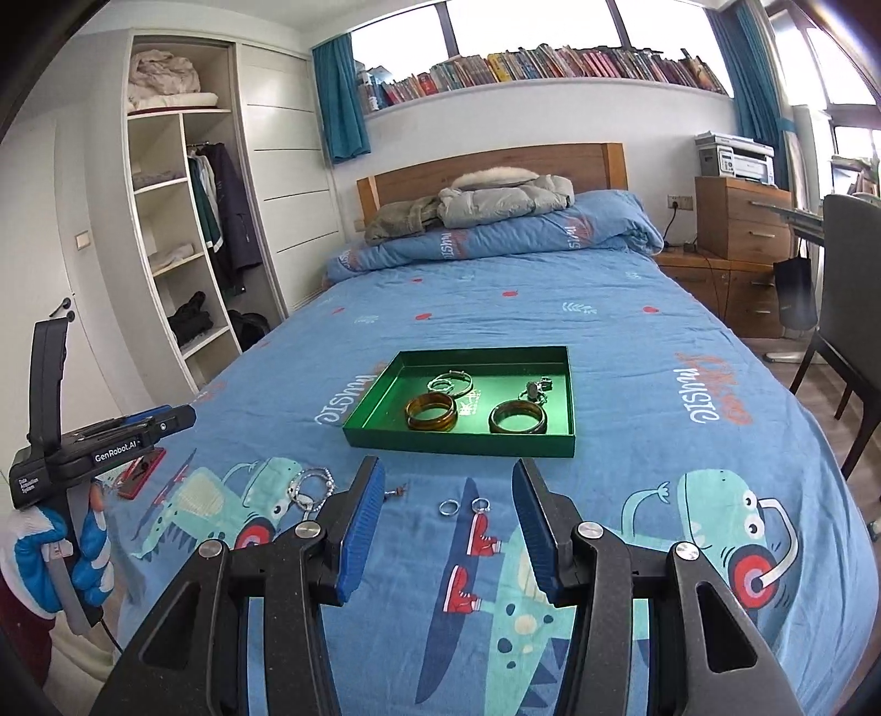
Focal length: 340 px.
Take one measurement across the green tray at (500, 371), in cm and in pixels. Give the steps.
True span ≈ 31.3 cm
Opposite edges: (360, 402), (572, 402)
Span in the image = 572 − 360 = 212 px
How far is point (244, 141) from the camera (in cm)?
117.4
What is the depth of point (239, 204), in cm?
129.0
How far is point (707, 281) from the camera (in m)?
1.270
